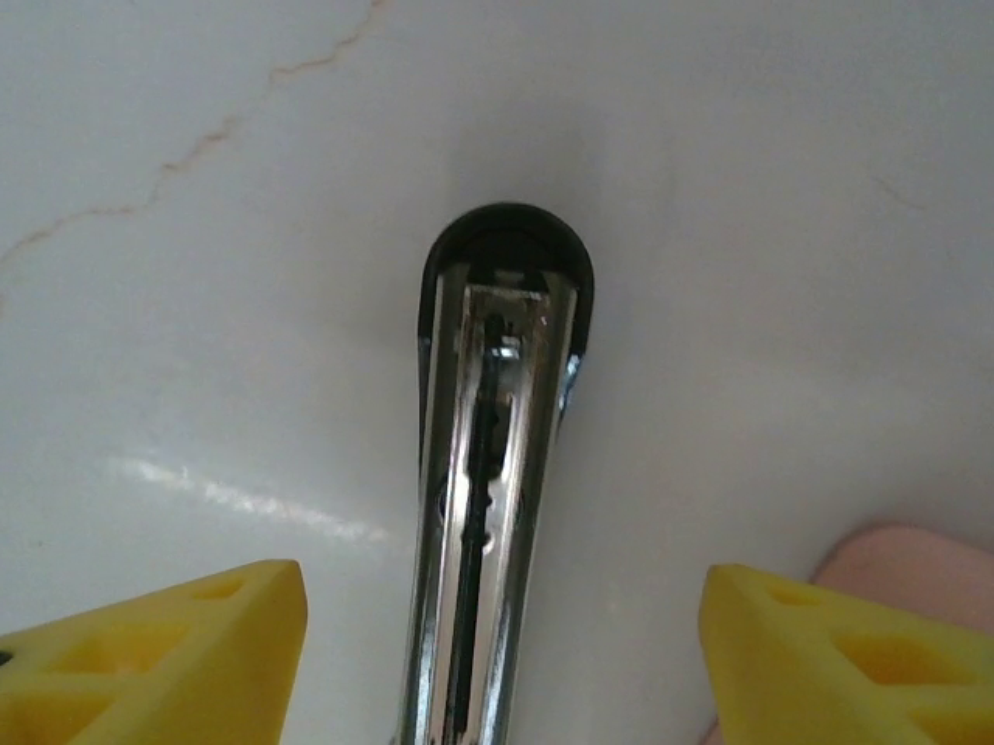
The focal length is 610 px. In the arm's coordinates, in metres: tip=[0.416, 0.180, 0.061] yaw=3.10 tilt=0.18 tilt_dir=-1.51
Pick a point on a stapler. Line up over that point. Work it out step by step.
Stapler: pixel (497, 404)
Where the gripper would land: (504, 534)
Error right in the image ~ -0.001 m
Error up in the image ~ 0.025 m
Image right, in the arm's axes = (cos(yaw), sin(yaw)) = (cos(3.10), sin(3.10)) = (-0.999, 0.042)
Image up, in the arm's axes = (-sin(yaw), cos(yaw)) = (-0.042, -0.999)
Move = error right * image right + error up * image up = -0.001 * (-0.999, 0.042) + 0.025 * (-0.042, -0.999) = (0.000, -0.025) m
Target = tip + move = (0.416, 0.180) + (0.000, -0.025) = (0.416, 0.155) m
Length of the move = sqrt(0.000**2 + (-0.025)**2) = 0.025 m
Already lined up (within 0.02 m)? 0.025 >= 0.02, so no
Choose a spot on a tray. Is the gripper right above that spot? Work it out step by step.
Tray: pixel (917, 567)
Where the gripper would land: (504, 534)
Error right in the image ~ 0.091 m
Error up in the image ~ -0.020 m
Image right, in the arm's axes = (cos(yaw), sin(yaw)) = (cos(3.10), sin(3.10)) = (-0.999, 0.042)
Image up, in the arm's axes = (-sin(yaw), cos(yaw)) = (-0.042, -0.999)
Move = error right * image right + error up * image up = 0.091 * (-0.999, 0.042) + (-0.020) * (-0.042, -0.999) = (-0.090, 0.024) m
Target = tip + move = (0.416, 0.180) + (-0.090, 0.024) = (0.326, 0.204) m
Length of the move = sqrt((-0.090)**2 + 0.024**2) = 0.093 m
Lined up (within 0.02 m)? 0.093 >= 0.02, so no
